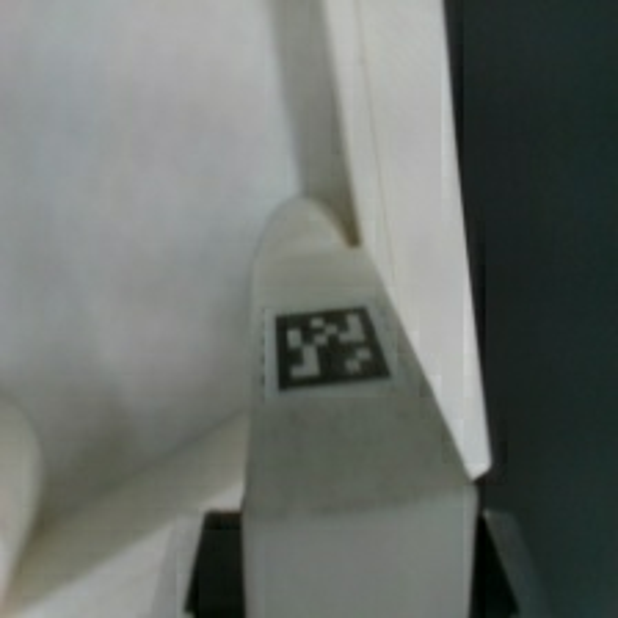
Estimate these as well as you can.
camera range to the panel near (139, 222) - 14 centimeters
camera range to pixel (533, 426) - 17 centimeters
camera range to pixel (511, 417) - 17 centimeters
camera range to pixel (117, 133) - 13 centimeters
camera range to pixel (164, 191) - 14 centimeters
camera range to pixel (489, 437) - 17 centimeters
